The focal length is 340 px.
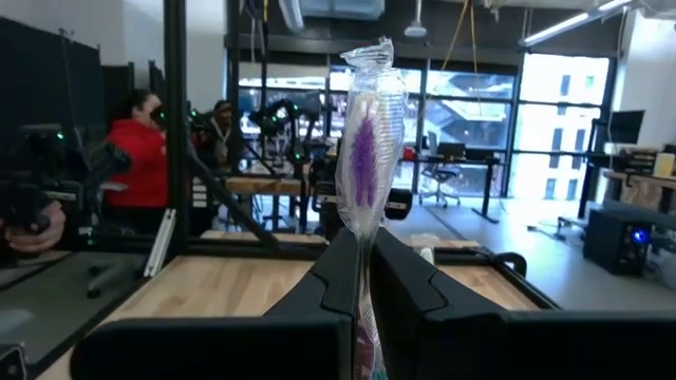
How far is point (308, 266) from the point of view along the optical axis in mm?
748

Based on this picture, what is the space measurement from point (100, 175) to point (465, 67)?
4540mm

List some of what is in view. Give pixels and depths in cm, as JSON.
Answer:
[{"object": "plastic-wrapped purple toothbrush", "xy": [367, 158], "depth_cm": 9.5}]

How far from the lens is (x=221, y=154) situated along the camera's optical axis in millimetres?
2657

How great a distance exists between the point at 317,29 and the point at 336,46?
31.5 cm

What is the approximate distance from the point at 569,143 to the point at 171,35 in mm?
5208

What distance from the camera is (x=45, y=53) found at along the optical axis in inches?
104.30

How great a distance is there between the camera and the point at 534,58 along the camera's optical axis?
14.585 ft

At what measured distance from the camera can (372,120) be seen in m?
0.095

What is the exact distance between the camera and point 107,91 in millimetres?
3333

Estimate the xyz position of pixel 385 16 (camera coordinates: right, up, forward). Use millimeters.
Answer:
(614, 2138, 4307)

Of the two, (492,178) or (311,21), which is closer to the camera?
(311,21)

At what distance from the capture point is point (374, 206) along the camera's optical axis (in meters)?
0.094

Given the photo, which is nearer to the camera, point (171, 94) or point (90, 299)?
point (171, 94)

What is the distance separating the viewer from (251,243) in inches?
31.91

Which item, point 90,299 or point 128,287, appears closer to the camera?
point 128,287

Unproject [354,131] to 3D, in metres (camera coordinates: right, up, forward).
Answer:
(0.005, 0.015, 0.097)

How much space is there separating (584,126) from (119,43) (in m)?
5.602
